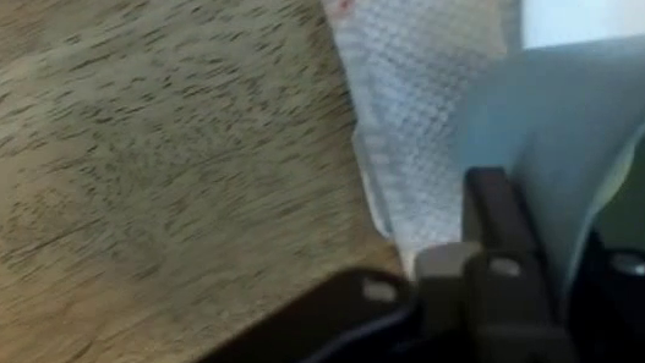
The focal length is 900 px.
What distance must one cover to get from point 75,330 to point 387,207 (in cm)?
14.0

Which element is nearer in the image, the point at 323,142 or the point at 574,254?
the point at 574,254

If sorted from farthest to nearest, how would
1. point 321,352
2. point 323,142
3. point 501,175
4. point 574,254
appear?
point 323,142, point 501,175, point 574,254, point 321,352

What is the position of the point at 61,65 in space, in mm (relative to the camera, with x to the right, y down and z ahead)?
(-96, -43, 333)

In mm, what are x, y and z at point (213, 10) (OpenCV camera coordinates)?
(-39, -62, 322)

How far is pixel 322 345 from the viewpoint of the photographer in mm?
110

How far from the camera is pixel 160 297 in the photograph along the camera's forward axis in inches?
14.62

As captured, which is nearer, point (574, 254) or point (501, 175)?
point (574, 254)

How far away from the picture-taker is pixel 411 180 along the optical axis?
0.341 m

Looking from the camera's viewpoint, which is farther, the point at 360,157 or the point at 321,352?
the point at 360,157

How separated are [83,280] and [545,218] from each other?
26.2cm

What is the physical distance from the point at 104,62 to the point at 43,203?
65mm

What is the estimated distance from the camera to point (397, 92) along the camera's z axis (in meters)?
0.327

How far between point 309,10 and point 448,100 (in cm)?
6.1

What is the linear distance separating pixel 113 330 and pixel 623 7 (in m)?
0.238

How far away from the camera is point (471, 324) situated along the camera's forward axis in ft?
0.365

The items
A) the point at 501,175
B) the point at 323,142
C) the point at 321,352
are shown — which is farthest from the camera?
the point at 323,142

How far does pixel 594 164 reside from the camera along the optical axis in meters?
0.137

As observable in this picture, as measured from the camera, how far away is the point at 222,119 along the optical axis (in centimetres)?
33.9

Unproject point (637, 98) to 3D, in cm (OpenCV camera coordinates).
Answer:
(4.9, -1.3, 13.8)

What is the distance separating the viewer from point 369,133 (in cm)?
33.4

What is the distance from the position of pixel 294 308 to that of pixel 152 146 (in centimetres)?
23.7

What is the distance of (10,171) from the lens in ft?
1.153
